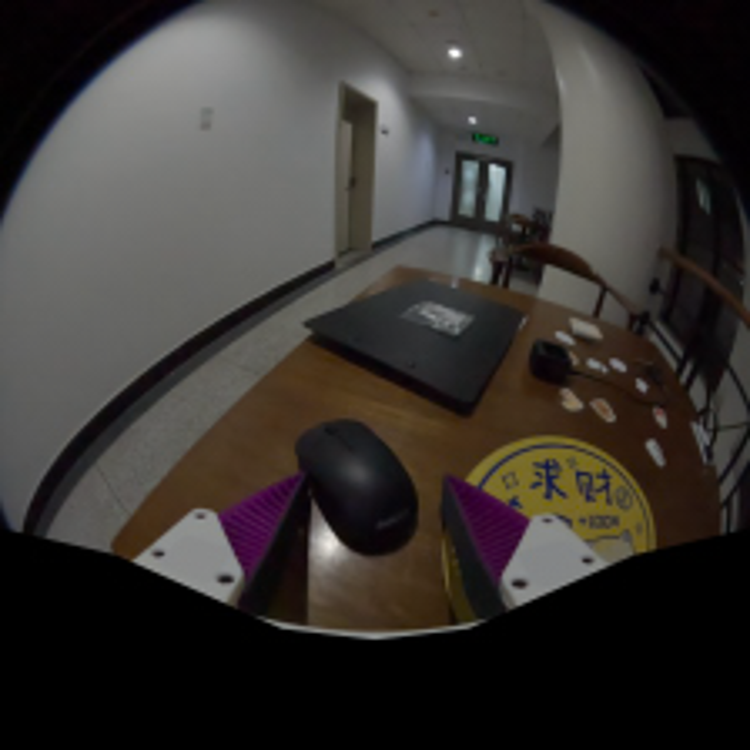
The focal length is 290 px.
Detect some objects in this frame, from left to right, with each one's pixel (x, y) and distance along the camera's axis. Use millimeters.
black computer mouse: [359, 487], 136 mm
black laptop: [446, 343], 356 mm
wooden chair: [544, 256], 1079 mm
black power adapter: [547, 359], 312 mm
small sticker: [567, 396], 301 mm
yellow round mouse pad: [574, 480], 203 mm
small sticker: [601, 406], 285 mm

